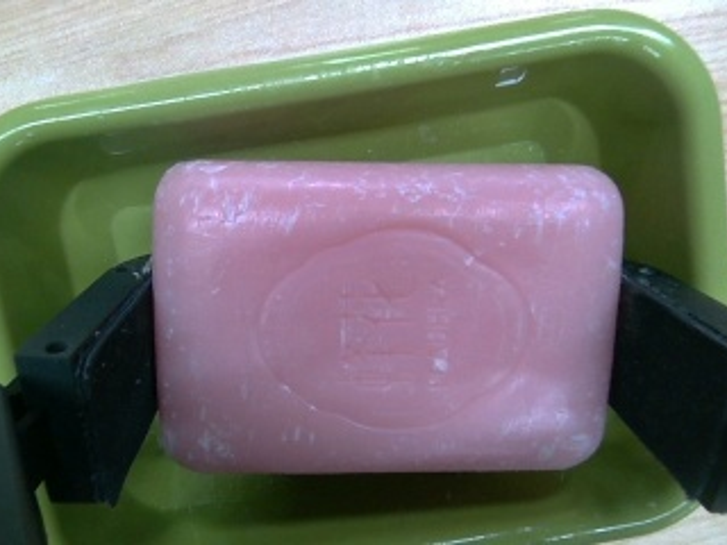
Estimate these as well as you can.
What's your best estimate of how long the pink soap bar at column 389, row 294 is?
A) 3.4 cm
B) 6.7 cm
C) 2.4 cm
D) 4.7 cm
B) 6.7 cm

